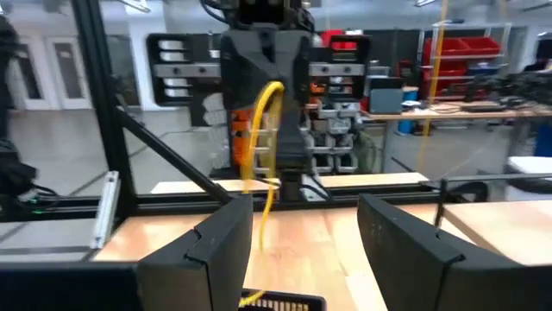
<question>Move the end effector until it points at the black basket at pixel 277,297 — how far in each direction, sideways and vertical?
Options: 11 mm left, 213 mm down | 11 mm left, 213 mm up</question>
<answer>11 mm left, 213 mm down</answer>
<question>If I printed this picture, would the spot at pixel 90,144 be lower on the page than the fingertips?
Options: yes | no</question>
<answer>no</answer>
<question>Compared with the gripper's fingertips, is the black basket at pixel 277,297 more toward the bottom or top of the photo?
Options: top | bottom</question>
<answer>bottom</answer>
